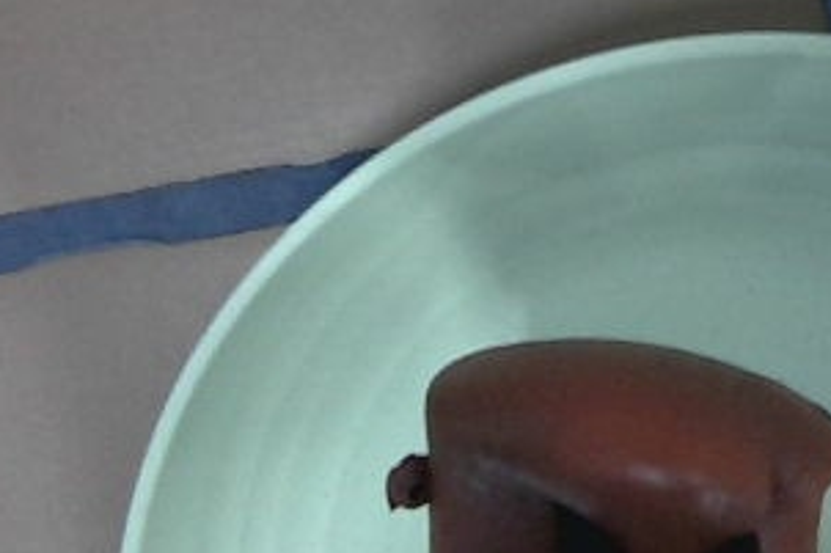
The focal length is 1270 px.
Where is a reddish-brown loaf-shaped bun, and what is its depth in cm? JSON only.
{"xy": [670, 447], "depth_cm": 14.7}
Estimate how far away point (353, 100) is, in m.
0.22
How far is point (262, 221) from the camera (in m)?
0.23
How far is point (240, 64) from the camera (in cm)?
22.4
